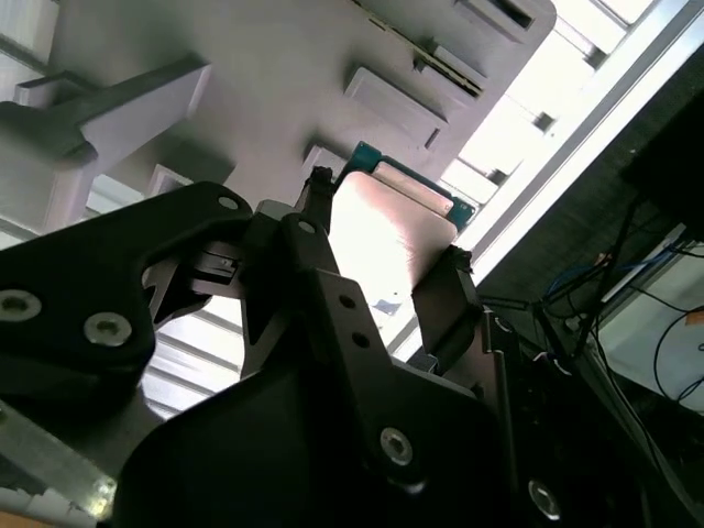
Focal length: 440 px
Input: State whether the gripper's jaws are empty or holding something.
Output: Holding something
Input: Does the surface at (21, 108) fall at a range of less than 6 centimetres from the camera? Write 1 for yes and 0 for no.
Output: 0
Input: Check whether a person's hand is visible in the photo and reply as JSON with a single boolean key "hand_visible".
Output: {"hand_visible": false}
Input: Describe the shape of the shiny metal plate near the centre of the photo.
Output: It is roughly square with rounded corners.
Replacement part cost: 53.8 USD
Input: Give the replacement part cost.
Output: 53.8 USD
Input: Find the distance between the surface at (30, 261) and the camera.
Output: About 7 centimetres
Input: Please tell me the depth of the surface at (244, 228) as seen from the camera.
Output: About 11 centimetres
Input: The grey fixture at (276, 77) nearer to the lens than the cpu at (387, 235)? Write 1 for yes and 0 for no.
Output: 0
